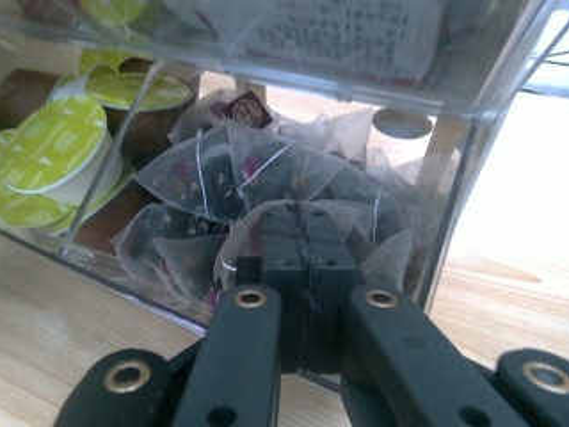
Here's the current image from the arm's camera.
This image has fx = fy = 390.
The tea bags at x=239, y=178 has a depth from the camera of 178 mm.
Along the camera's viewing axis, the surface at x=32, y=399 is 178 mm out.
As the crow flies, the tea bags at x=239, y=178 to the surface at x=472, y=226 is 163 mm.
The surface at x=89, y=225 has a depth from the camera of 168 mm.
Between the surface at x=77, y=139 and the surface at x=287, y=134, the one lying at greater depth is the surface at x=287, y=134.
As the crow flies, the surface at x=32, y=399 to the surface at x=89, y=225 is 93 mm.
